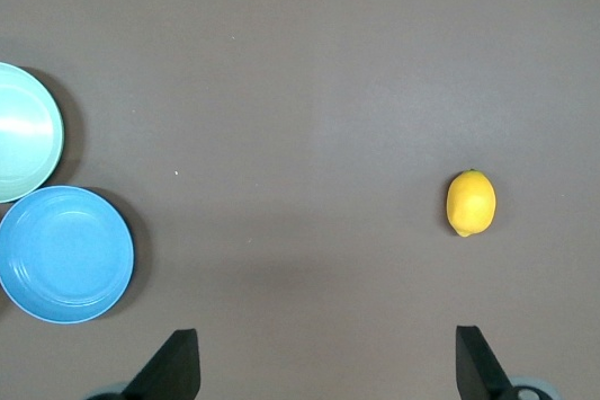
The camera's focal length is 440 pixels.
Question: To drop the blue plate located at (64, 245) out of the shot soonest, which way should the camera pan, right or left?
Answer: right

Question: Compared with panning right, does panning the camera left carry more or less chance of the lemon blocking the middle of the view?
Answer: less

